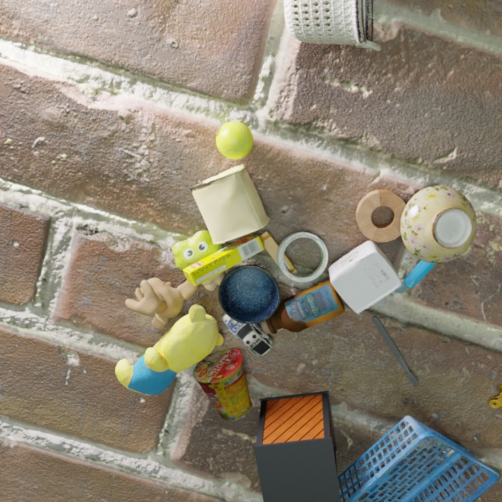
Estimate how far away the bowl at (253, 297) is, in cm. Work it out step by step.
Opposite edges: (218, 294), (279, 294)
Real span ~ 11.5 cm
Span in pixels = 279 - 218 = 61 px
Focal length ~ 640 px
Depth = focal length * real span / span in pixels = 640 * 11.5 / 61 = 120.7 cm
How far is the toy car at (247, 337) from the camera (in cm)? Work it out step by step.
Opposite edges: (225, 314), (266, 353)
Real span ~ 10.9 cm
Span in pixels = sqrt((266 - 225)**2 + (353 - 314)**2) = 57 px
Depth = focal length * real span / span in pixels = 640 * 10.9 / 57 = 122.4 cm
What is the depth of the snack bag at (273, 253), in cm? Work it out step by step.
Opposite edges: (261, 234), (292, 273)
Real span ~ 9.4 cm
Span in pixels = sqrt((292 - 261)**2 + (273 - 234)**2) = 50 px
Depth = focal length * real span / span in pixels = 640 * 9.4 / 50 = 120.3 cm
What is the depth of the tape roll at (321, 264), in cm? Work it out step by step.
Opposite edges: (276, 257), (328, 257)
Real span ~ 9.7 cm
Span in pixels = 328 - 276 = 52 px
Depth = focal length * real span / span in pixels = 640 * 9.7 / 52 = 119.4 cm
